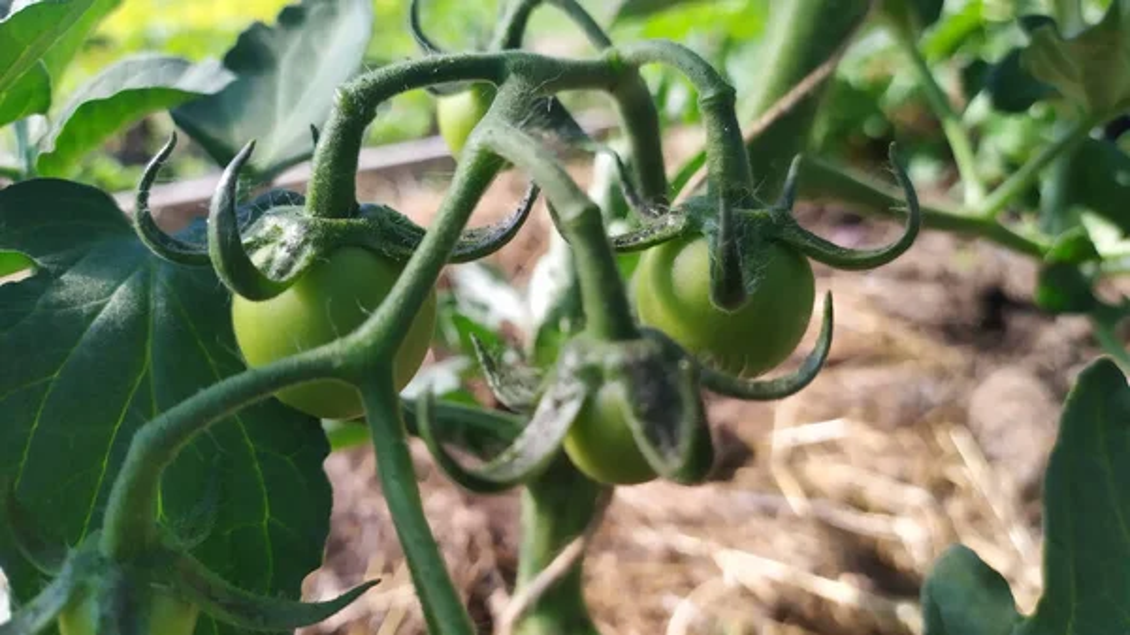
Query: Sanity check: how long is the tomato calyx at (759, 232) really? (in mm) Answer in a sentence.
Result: Measured end to end, the tomato calyx at (759, 232) is approximately 31mm.
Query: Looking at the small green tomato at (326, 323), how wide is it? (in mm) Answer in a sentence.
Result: Width-wise, the small green tomato at (326, 323) comes in at 20mm.
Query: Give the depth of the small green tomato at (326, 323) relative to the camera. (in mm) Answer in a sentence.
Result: The camera sees the small green tomato at (326, 323) at a depth of 158mm.
